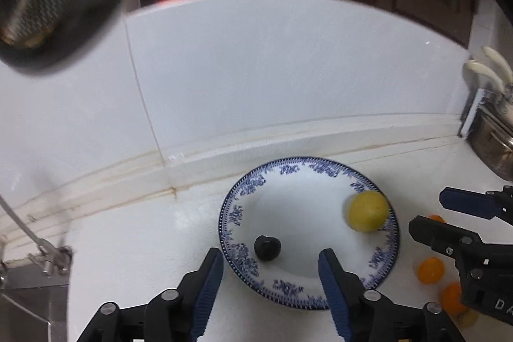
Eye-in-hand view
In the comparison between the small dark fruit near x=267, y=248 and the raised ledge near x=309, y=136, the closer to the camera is the small dark fruit.
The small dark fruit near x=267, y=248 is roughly 2.7 cm across.
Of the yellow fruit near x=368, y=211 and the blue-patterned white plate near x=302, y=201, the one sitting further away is the blue-patterned white plate.
